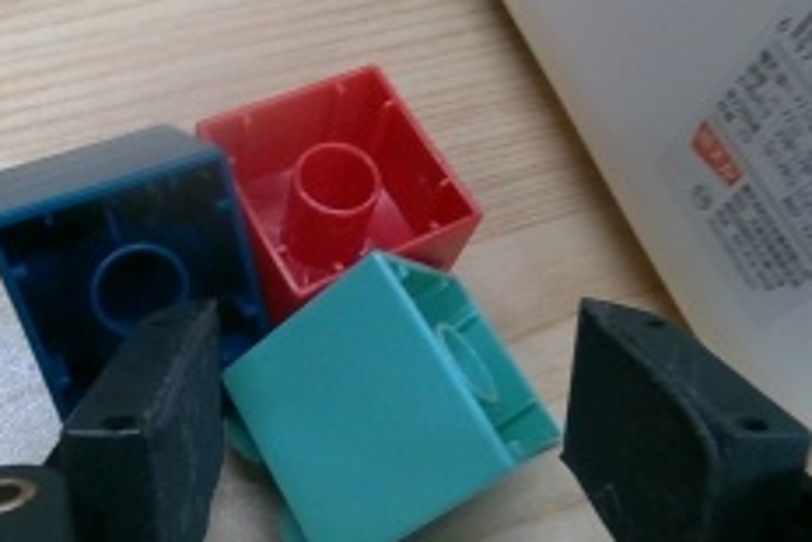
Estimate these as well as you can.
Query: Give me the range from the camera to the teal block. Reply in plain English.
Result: The teal block is at a depth of 9.2 cm.
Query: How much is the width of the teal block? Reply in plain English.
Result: The estimated width of the teal block is 3.3 cm.
